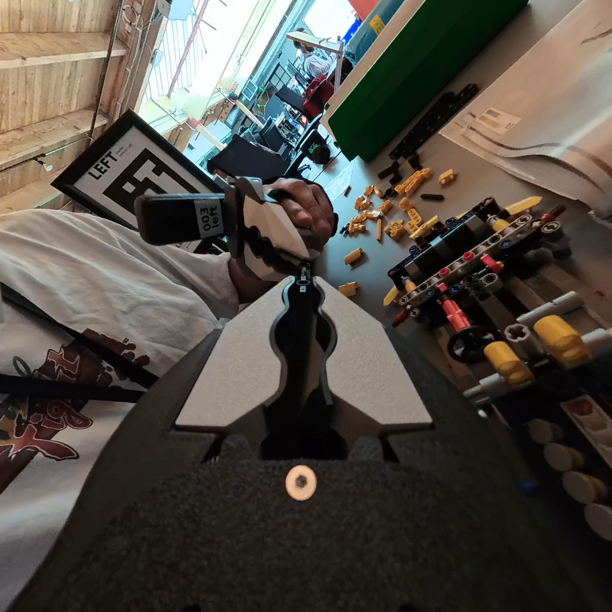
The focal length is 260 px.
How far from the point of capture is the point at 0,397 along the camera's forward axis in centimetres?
21.7

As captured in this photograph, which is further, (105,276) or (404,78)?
(404,78)

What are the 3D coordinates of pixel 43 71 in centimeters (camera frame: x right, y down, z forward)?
(-337.3, -300.9, 329.6)

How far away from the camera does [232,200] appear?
248 mm

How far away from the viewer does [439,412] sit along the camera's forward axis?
2.62 inches

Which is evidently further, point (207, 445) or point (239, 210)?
point (239, 210)

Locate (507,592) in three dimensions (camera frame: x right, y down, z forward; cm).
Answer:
(3.0, 4.2, 3.8)

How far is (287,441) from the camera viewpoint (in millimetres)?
224

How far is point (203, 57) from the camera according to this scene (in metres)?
4.74

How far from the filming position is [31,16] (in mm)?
2860

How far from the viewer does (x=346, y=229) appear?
379 millimetres

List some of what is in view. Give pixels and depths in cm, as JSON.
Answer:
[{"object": "black-and-grey lego chassis", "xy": [477, 265], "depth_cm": 16.1}]

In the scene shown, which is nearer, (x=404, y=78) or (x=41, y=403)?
(x=41, y=403)

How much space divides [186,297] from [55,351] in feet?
0.51

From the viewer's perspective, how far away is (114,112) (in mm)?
4481

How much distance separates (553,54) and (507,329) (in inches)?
13.09

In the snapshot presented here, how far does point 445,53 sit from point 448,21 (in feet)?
0.11

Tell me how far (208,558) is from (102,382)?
310 mm
